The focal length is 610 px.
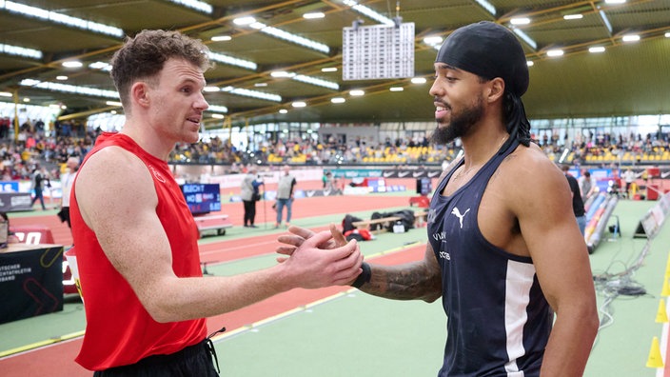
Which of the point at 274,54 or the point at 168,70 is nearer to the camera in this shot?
the point at 168,70

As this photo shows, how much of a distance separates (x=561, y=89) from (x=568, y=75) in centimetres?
393

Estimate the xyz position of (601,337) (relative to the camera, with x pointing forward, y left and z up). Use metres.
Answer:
(7.36, -3.20, -1.79)

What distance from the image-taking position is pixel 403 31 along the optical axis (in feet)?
67.3

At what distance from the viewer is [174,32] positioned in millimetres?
2617

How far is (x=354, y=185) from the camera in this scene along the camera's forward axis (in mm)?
38500

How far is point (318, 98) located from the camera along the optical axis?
167ft

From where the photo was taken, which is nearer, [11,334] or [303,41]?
[11,334]

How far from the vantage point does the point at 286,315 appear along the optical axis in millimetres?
8359

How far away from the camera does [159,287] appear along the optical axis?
2076 millimetres

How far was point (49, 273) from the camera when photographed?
28.9 ft

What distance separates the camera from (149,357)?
252 centimetres

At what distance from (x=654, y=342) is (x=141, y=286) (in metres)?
5.56

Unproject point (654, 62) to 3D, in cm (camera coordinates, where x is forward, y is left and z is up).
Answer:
(3866, -2015, 796)

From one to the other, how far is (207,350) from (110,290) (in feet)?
2.28

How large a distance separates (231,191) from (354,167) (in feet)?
53.3

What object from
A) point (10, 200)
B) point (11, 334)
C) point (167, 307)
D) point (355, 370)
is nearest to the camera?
point (167, 307)

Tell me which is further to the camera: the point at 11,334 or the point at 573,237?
the point at 11,334

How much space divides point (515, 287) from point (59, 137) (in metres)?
51.4

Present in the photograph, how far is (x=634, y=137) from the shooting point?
52625mm

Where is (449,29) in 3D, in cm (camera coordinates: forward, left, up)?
(2895, -542, 754)

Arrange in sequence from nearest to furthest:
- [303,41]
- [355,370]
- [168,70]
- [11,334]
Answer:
[168,70] < [355,370] < [11,334] < [303,41]

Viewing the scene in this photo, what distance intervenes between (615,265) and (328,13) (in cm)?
1704
